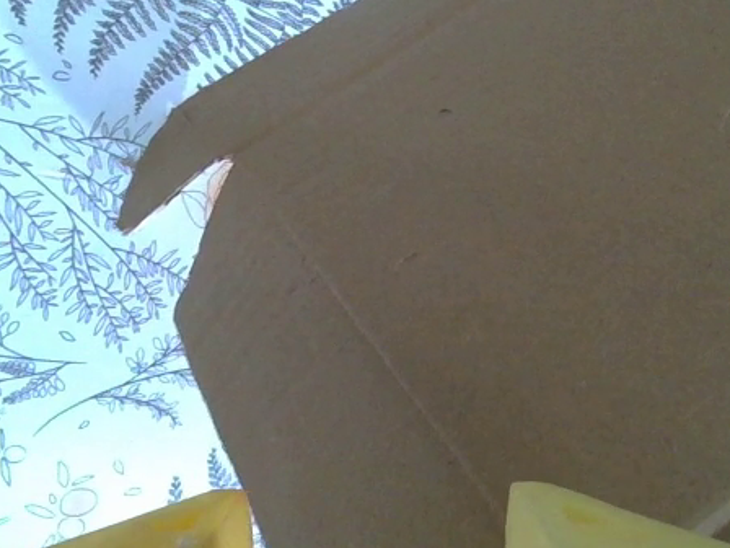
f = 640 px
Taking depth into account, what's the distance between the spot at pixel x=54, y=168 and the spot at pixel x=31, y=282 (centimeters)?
Around 3.9 cm.
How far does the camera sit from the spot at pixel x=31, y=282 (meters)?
Around 0.215 m.
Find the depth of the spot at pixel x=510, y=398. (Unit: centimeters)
Around 12.2 cm.
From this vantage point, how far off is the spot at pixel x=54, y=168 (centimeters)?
Around 21.4 cm.
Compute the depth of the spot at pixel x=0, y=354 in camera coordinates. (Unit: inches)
Around 8.4 in.
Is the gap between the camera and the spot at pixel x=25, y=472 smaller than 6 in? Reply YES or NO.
NO.
